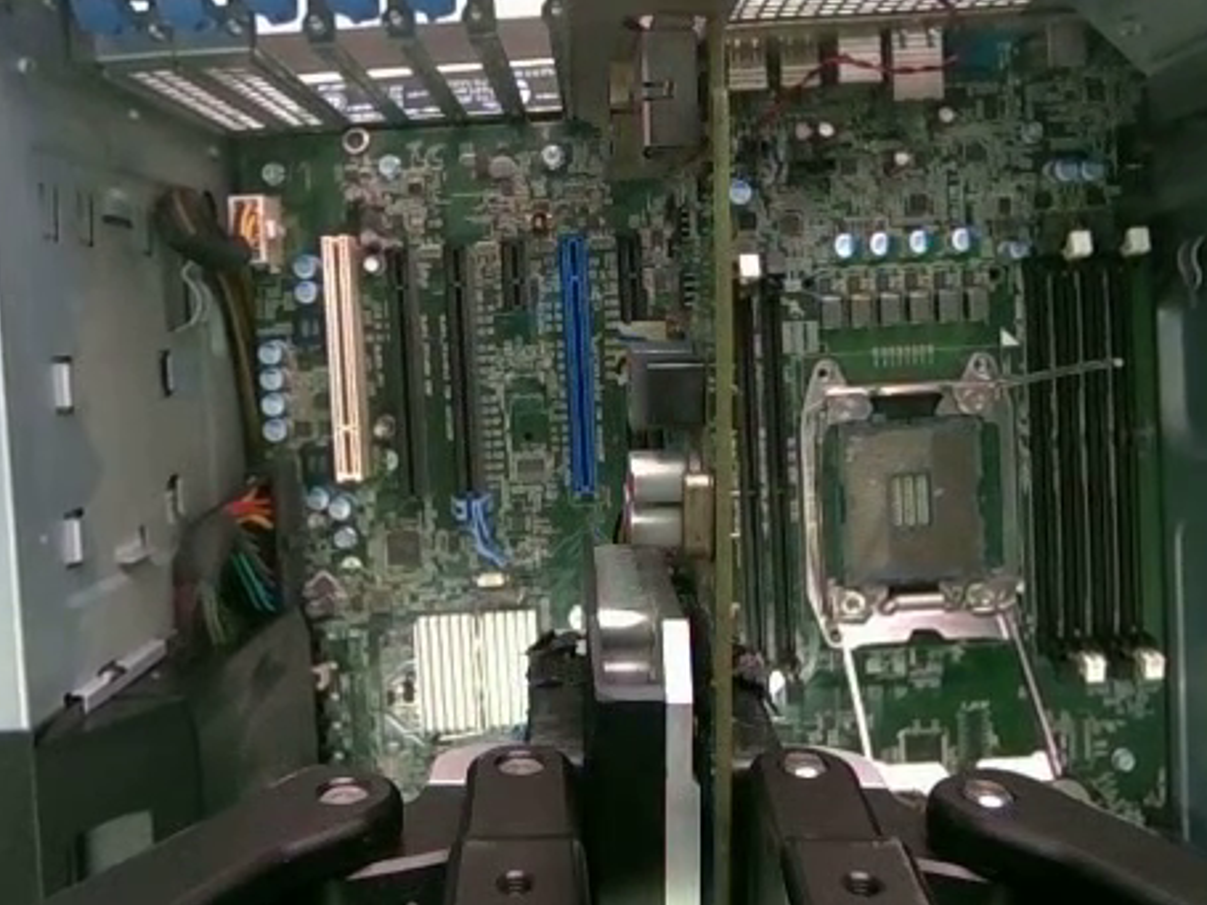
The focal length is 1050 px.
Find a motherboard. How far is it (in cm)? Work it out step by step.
Location: (945, 487)
Edges: (305, 474), (1152, 421)
Span in the image = √((1152 - 305)² + (474 - 421)²) = 849 px
Physical span ≈ 30.4 cm
Distance from the camera = focal length × physical span / span in the image = 1050 × 30.4 / 849 = 37.6 cm
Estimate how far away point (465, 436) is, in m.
0.375
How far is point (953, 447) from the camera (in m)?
0.372
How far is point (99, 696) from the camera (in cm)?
25.9
